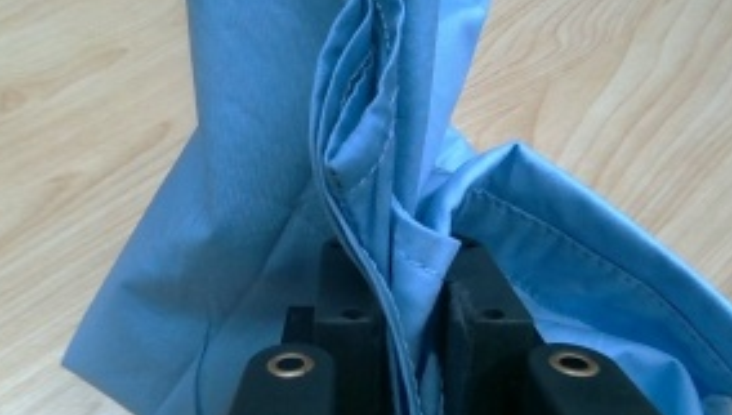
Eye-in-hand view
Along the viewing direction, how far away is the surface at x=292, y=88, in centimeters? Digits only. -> 10.8
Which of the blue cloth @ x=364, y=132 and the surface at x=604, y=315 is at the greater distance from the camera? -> surface at x=604, y=315
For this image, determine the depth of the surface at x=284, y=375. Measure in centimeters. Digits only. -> 6.9
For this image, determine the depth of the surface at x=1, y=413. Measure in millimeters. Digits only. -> 167
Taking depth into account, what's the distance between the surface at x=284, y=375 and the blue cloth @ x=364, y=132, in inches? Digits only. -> 1.6
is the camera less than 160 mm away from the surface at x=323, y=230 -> Yes.
